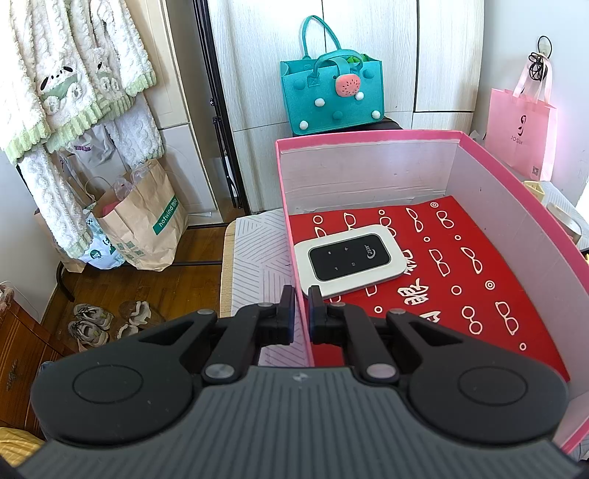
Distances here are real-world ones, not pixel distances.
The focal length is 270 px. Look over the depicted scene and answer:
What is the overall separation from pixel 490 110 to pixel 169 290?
4.935ft

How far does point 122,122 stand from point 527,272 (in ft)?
3.755

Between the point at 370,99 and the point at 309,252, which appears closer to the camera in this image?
the point at 309,252

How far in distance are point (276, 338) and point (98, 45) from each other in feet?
3.127

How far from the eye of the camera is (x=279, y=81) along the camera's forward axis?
833 mm

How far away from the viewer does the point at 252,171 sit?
106.0 cm

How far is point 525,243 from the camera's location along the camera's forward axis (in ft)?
0.599

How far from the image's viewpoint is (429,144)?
9.94 inches

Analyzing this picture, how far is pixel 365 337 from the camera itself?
0.075 m

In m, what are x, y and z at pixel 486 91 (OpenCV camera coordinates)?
(0.829, -0.599, 0.882)

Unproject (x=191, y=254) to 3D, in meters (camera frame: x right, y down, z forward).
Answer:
(-0.487, 0.121, 1.196)

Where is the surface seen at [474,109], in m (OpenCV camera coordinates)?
(0.821, -0.547, 0.990)

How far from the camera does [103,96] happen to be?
0.572 metres

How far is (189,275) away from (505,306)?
3.782 ft

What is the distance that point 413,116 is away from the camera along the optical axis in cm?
99.4

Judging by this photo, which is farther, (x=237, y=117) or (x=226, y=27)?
(x=237, y=117)

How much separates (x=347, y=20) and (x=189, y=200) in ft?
3.319

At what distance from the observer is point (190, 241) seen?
4.111 ft

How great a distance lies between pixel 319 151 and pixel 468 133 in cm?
121.9

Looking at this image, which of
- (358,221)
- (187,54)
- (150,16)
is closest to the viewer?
(358,221)

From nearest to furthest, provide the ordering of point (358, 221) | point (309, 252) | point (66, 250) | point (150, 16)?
point (309, 252)
point (358, 221)
point (66, 250)
point (150, 16)

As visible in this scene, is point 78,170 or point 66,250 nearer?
point 66,250

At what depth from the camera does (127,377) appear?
49mm
